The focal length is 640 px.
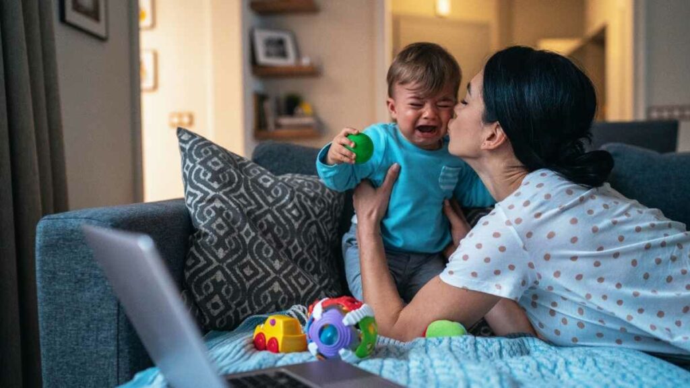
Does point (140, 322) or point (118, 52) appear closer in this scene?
point (140, 322)

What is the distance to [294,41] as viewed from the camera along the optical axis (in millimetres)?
4887

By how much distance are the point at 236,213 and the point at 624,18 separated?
4148mm

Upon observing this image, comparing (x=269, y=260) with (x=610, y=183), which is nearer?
(x=269, y=260)

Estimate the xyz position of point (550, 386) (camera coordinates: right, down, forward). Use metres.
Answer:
(0.32, 0.30, 1.00)

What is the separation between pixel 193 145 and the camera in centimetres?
158

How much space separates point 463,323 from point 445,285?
93 mm

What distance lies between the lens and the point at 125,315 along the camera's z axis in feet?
3.94

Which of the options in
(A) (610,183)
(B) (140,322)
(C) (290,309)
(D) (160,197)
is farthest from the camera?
(D) (160,197)

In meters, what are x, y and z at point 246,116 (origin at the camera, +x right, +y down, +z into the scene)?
(-0.70, -0.55, 4.54)

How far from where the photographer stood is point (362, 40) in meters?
4.82

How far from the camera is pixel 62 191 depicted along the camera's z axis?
2.17m

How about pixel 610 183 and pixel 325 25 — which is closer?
pixel 610 183

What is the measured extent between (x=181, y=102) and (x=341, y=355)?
389cm

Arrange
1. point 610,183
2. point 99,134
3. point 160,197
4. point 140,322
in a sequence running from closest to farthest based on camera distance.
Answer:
1. point 140,322
2. point 610,183
3. point 99,134
4. point 160,197

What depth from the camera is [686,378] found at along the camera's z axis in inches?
40.3

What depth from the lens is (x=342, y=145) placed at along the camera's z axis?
5.00 ft

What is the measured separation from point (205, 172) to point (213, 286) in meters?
0.28

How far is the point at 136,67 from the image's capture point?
10.2 feet

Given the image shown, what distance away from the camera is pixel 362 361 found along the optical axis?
110 centimetres

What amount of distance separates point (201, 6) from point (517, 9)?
3.96 meters

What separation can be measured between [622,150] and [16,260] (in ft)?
5.86

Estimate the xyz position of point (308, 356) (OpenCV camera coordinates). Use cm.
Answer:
(-6, 29, 113)
